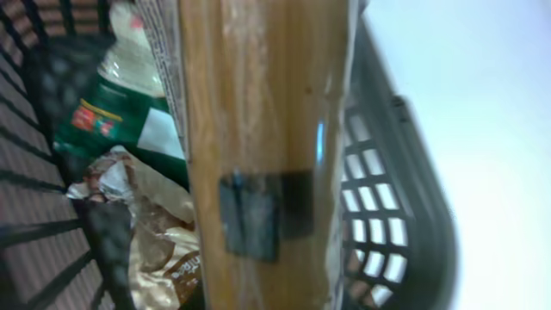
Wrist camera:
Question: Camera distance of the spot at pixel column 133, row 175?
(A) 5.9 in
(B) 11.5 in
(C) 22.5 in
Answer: B

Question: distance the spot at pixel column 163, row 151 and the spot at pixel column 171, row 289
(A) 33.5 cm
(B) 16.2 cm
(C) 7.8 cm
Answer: B

